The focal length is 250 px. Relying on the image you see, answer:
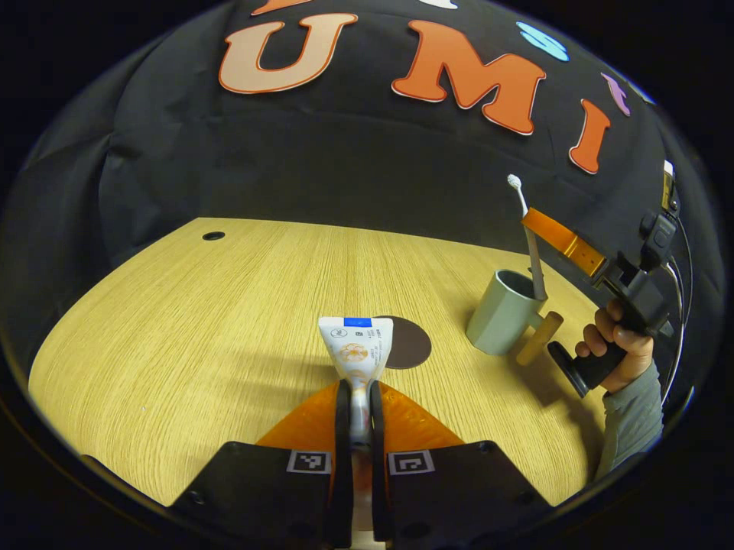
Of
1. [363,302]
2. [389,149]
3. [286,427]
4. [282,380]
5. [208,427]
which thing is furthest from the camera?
[389,149]

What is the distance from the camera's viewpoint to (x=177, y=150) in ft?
1.676

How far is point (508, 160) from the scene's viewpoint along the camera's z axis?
0.550 metres

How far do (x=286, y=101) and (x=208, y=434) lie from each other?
81.2 cm

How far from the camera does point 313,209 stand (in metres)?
0.694

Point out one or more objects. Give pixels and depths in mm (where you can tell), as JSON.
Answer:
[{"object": "wood-grain counter", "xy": [190, 336], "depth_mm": 260}, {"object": "toothpaste", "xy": [356, 347]}, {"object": "coaster", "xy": [410, 344], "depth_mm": 322}, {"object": "cup", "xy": [501, 315], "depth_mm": 285}, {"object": "round wooden peg handle", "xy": [539, 338], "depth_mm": 244}]

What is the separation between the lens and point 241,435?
0.531 ft

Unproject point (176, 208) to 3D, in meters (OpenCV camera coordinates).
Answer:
(-0.663, -0.272, 0.635)

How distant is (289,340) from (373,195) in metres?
0.536

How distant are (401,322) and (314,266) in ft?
0.735

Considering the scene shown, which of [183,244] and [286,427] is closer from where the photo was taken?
[286,427]

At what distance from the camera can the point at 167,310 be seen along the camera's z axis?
287 millimetres

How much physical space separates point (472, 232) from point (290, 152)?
0.633 meters

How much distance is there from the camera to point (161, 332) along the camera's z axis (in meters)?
0.247

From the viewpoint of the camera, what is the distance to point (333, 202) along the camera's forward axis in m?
0.684

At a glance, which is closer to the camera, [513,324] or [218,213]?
[513,324]

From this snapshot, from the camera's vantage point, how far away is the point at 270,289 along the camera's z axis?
1.284 ft

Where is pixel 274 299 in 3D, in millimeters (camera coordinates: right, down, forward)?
(-149, 43, 370)
